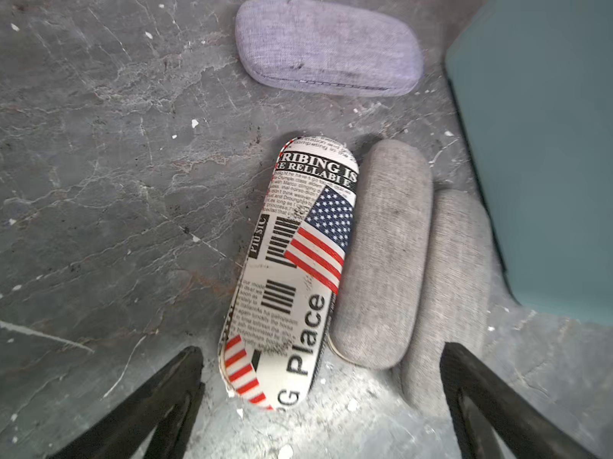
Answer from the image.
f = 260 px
[request] What lateral offset do the fingertips have to make up to be aligned with the lilac case at <327, 47>? Tell me briefly.
[reply] 0.3 cm to the right to line up with the lilac case at <327, 47>.
[request] What distance is the lilac case at <327, 47> from the camera at? Tell me briefly.
[reply] It's about 19.1 cm away.
[request] Where does the lilac case at <327, 47> lie vertically with respect to the gripper's line of approach, according to the wrist camera? Tell me briefly.
[reply] 10.9 cm up in the wrist view.
